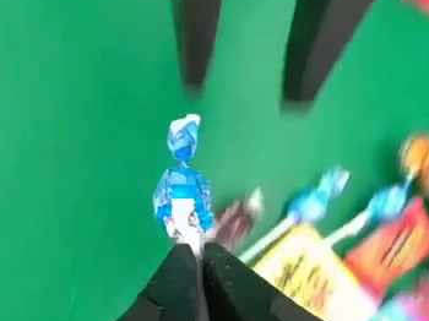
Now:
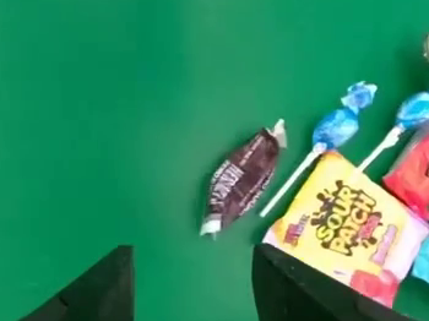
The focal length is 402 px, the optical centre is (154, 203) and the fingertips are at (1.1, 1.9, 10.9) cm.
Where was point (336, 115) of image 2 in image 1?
[310, 194]
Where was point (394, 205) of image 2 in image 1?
[349, 280]
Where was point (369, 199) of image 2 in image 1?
[328, 270]
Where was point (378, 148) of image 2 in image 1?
[346, 227]
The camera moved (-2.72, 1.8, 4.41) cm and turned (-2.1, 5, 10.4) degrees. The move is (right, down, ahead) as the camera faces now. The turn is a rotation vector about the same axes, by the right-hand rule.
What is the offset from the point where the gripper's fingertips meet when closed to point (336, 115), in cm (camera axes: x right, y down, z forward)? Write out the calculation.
In image 1: (310, 194)
Lens distortion: small
Without the rotation = (310, 194) rotated by (2.1, -5, -10.4) degrees = (266, 156)
Parallax in x = 266 − 336 = -70 px
Pixels from centre = 266 − 154 = 112 px
Depth = (focal length × move right − pixels from centre × move ahead) / parallax = (402 × (-2.72) − 112 × 4.41) / (-70) = (-1093.44 − 493.92) / (-70) = -1587.36 / (-70) = 22.7 cm
Right of the camera = (x − centre x) × depth / focal length = (336 − 154) × 22.7 / 402 = 10.3 cm
Down from the camera = (y − centre y) × depth / focal length = (115 − 203) × 22.7 / 402 = -5.0 cm
Offset = (right, down, depth) − fingertips = (10.3, -5.0, 22.7) − (1.1, 1.9, 10.9) = (9.2, -6.9, 11.8) cm
Would closing now pinch that exact spot? no
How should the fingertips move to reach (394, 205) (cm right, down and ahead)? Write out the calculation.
In image 1: (349, 280)
Lens distortion: small
Without the rotation = (349, 280) rotated by (2.1, -5, -10.4) degrees = (315, 231)
Parallax in x = 315 − 394 = -79 px
Pixels from centre = 315 − 154 = 161 px
Depth = (focal length × move right − pixels from centre × move ahead) / parallax = (402 × (-2.72) − 161 × 4.41) / (-79) = (-1093.44 − 710.01) / (-79) = -1803.45 / (-79) = 22.8 cm
Right of the camera = (x − centre x) × depth / focal length = (394 − 154) × 22.8 / 402 = 13.6 cm
Down from the camera = (y − centre y) × depth / focal length = (205 − 203) × 22.8 / 402 = 0.1 cm
Offset = (right, down, depth) − fingertips = (13.6, 0.1, 22.8) − (1.1, 1.9, 10.9) = (12.5, -1.8, 11.9) cm
Would closing now pinch that exact spot? no
